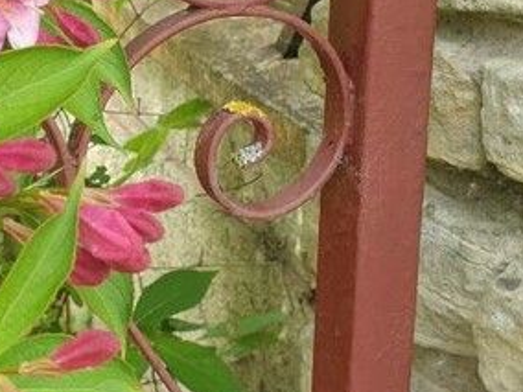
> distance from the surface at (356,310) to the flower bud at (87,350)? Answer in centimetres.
20.9 centimeters
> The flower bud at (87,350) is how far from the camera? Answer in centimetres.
67.7 centimeters
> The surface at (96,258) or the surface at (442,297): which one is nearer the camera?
the surface at (96,258)
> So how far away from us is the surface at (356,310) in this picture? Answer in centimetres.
85.4 centimeters
